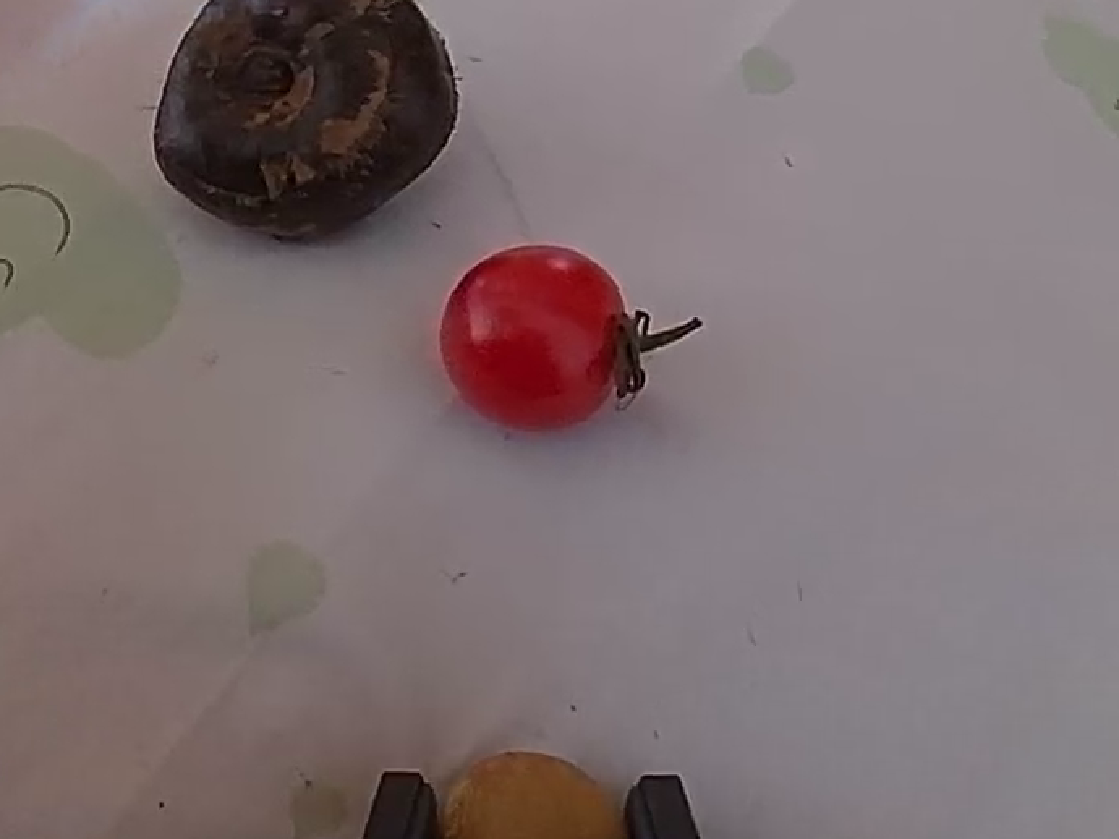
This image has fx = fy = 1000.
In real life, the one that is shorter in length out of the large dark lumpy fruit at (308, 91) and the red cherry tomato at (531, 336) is the red cherry tomato.
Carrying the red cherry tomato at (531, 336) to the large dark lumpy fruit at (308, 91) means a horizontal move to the left in the frame.
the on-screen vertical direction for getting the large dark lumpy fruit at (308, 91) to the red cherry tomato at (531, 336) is down
